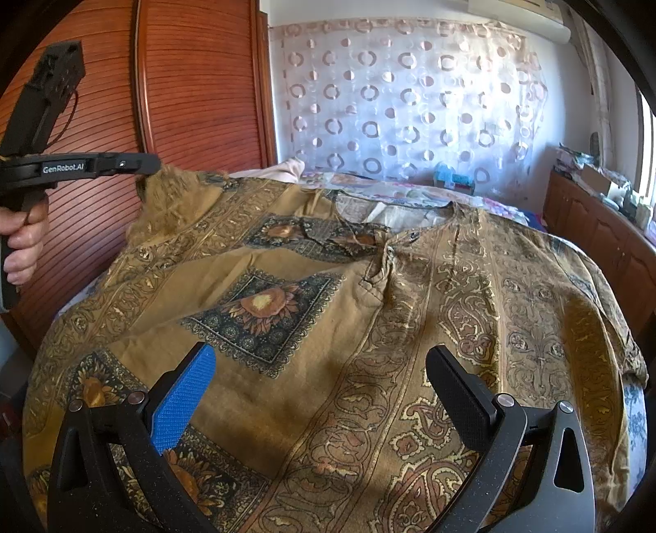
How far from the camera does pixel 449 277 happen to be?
0.210m

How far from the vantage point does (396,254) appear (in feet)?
0.787

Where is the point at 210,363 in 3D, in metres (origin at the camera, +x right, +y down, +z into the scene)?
(-0.047, 0.040, 0.096)

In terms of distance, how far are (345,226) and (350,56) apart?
2.028 meters

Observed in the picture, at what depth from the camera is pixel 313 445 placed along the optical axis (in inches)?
4.18

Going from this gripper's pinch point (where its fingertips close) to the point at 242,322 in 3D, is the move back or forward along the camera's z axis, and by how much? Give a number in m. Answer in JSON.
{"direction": "forward", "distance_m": 0.047}

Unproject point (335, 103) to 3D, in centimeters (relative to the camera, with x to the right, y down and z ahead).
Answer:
(12.7, -139.1, 175.0)

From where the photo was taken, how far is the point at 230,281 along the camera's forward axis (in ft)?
0.756

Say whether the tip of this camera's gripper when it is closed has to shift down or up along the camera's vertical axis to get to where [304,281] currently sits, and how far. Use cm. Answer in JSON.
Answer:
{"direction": "up", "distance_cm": 2.9}

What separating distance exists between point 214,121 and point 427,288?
111.7 cm

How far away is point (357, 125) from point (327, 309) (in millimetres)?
2050

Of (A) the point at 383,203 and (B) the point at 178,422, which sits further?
(A) the point at 383,203

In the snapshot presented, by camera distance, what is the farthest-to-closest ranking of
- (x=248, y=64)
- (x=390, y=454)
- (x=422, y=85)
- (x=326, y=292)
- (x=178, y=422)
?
(x=422, y=85) → (x=248, y=64) → (x=326, y=292) → (x=390, y=454) → (x=178, y=422)

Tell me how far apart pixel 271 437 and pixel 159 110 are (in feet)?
3.326

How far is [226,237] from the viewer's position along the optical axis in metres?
0.306

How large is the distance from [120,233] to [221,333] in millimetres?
815

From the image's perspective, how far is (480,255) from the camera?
0.237 metres

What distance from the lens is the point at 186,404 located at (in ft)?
0.237

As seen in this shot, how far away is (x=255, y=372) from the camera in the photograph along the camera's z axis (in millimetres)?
149

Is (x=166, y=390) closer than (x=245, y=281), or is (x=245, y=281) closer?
(x=166, y=390)

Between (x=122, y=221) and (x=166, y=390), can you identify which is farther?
(x=122, y=221)

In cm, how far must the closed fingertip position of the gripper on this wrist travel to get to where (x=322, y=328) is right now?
4.4

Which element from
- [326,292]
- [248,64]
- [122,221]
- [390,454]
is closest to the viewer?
[390,454]

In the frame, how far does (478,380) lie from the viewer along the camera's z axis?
70 mm

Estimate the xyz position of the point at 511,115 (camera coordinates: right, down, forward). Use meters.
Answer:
(1.442, -1.175, 1.210)

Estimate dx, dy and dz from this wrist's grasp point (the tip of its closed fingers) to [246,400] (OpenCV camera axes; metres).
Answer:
(-0.045, 0.040, 0.002)
